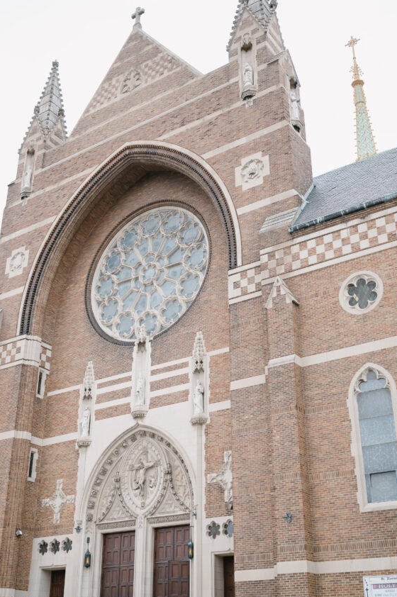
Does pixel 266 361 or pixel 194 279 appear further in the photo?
pixel 194 279

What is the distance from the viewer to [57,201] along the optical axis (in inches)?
995

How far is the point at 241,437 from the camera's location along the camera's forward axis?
56.9 feet

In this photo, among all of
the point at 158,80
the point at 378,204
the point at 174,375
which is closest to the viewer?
the point at 378,204

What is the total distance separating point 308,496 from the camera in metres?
15.4

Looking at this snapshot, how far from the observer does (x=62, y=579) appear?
67.9 ft

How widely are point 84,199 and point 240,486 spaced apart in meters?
12.0

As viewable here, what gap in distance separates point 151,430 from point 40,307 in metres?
6.53

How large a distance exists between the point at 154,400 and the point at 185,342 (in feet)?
5.98

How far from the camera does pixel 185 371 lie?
66.1ft

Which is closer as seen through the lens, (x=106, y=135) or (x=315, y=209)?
(x=315, y=209)

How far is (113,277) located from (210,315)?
4795 mm

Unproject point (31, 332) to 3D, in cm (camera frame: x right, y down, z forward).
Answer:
(-537, 110, 2350)

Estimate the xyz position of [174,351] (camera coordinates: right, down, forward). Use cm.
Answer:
(-67, 149, 2070)

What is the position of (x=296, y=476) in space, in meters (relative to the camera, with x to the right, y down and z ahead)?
(2.05, 3.73, 15.44)

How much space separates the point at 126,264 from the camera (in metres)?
23.9

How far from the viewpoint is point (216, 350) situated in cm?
1983

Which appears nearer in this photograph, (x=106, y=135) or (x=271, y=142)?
(x=271, y=142)

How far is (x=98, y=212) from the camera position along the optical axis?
2532 centimetres

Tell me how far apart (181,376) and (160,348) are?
1.29 metres

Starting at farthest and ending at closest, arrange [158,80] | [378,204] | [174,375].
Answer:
[158,80]
[174,375]
[378,204]

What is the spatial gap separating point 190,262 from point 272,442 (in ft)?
25.1

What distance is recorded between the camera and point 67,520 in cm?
2074
